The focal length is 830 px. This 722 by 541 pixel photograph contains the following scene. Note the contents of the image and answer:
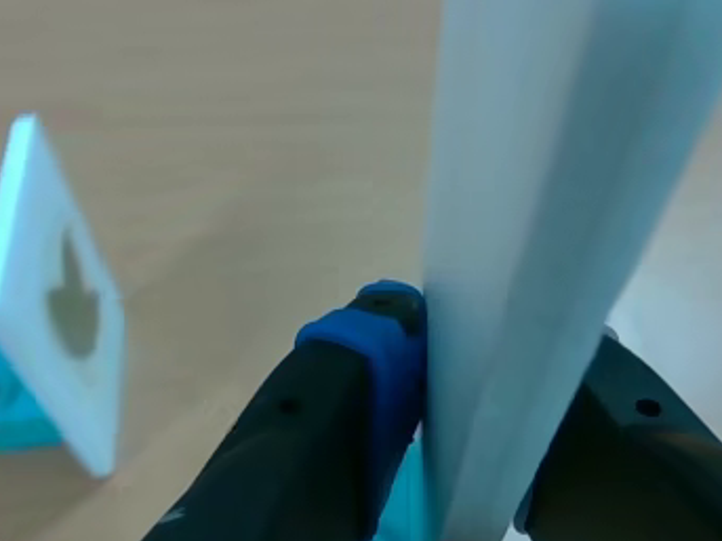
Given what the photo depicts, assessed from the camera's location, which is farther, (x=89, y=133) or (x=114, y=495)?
(x=89, y=133)

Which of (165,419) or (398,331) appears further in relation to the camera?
(165,419)

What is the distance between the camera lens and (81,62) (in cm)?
34.3

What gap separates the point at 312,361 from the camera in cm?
10.5

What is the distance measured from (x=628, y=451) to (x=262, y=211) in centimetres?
22.6

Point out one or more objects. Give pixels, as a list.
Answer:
- white leaf card [584,76]

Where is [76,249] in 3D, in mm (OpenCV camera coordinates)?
(-74, -5, 218)

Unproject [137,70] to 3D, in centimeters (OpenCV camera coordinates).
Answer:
(-9.1, -8.2, 34.1)

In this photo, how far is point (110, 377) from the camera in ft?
0.803

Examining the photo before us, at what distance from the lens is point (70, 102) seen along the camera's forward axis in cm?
33.0

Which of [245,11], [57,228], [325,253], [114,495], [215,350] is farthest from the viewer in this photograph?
[245,11]

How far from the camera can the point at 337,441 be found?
0.309 ft

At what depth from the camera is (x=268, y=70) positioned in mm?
341

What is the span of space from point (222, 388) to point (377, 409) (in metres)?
0.158

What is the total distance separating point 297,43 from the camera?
35.2cm

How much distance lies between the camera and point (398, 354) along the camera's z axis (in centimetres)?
11.1

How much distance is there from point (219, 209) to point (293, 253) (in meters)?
0.033

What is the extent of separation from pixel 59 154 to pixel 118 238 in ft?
0.161
